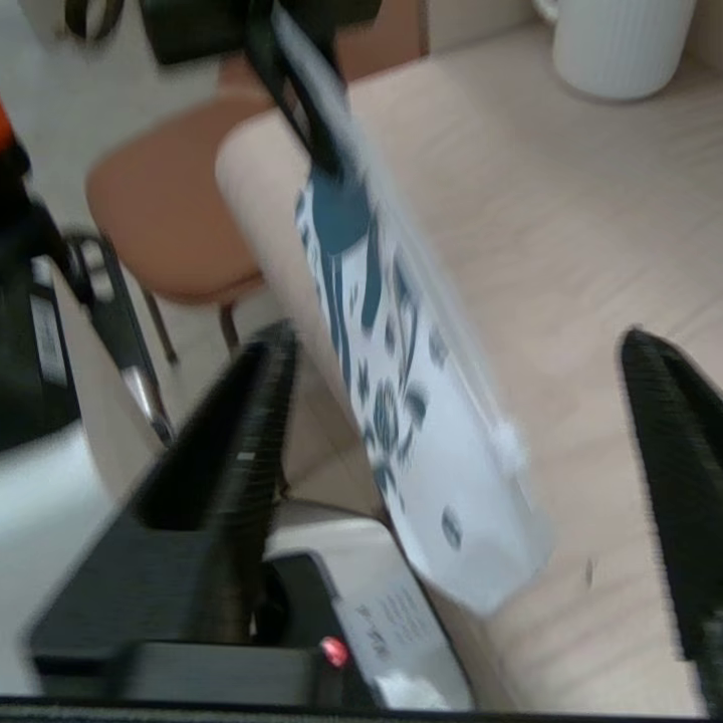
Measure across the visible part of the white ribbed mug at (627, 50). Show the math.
Physical span ≈ 9.0 cm
Edges: (551, 50), (683, 50)
Span in pixels = 683 - 551 = 132 px
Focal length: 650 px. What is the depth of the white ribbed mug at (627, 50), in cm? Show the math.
Distance = focal length * physical span / span in pixels = 650 * 9.0 / 132 = 44.3 cm
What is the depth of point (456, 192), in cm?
42.9
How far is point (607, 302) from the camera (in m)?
0.361
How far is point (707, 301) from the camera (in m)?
0.355
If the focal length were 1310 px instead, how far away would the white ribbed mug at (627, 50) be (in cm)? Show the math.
Distance = focal length * physical span / span in pixels = 1310 * 9.0 / 132 = 89.3 cm
